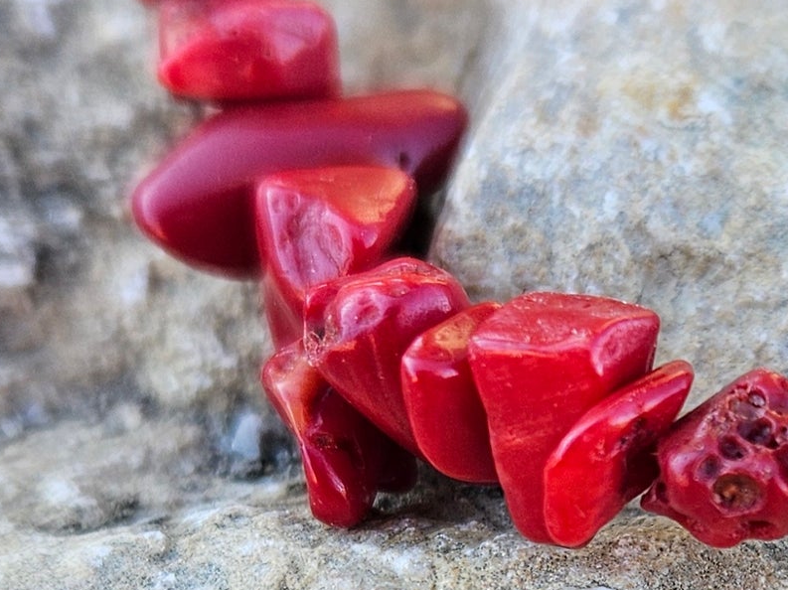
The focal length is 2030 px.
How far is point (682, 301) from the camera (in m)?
0.078
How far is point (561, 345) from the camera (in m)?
0.069
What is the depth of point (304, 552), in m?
0.072
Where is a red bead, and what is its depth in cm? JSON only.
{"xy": [278, 144], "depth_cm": 8.1}
